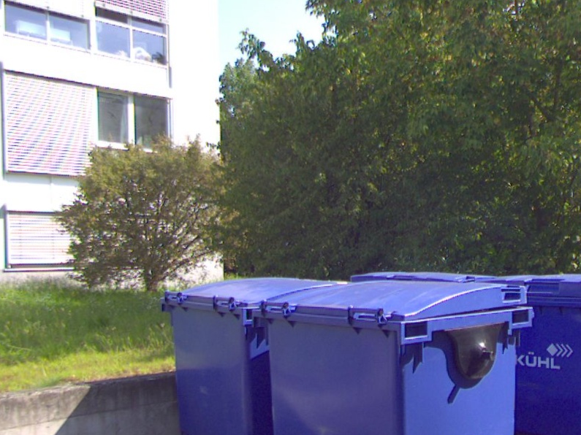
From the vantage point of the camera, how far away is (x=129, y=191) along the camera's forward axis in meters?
14.4

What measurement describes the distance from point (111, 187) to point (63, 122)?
497 cm

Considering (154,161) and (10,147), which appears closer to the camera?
(154,161)

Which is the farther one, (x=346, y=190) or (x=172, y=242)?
(x=172, y=242)

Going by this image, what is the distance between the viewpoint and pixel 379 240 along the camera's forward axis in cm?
908

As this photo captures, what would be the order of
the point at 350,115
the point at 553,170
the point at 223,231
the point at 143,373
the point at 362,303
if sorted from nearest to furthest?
1. the point at 362,303
2. the point at 143,373
3. the point at 553,170
4. the point at 350,115
5. the point at 223,231

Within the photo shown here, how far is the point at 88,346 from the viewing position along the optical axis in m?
6.82

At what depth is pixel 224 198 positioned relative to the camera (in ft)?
36.2

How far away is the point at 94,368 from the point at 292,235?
5.37 meters

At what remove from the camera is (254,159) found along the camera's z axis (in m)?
10.6

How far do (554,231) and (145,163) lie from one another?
825 cm

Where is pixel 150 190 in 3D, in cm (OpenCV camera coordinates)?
(-263, -49, 1419)

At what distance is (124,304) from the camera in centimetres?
1153

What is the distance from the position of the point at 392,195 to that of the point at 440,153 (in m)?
0.97

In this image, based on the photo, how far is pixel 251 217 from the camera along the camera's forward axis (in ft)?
33.9

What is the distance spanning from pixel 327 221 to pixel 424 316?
6790 mm

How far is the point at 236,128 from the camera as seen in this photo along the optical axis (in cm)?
1003

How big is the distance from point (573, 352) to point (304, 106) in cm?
543

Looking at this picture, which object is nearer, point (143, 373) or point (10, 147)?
point (143, 373)

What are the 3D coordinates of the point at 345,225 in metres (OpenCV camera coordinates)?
(0.76, 0.11, 9.78)

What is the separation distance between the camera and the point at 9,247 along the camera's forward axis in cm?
1714

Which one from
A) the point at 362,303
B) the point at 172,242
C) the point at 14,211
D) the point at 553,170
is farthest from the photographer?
the point at 14,211

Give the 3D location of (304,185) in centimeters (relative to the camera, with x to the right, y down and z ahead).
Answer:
(22, -43, 1025)
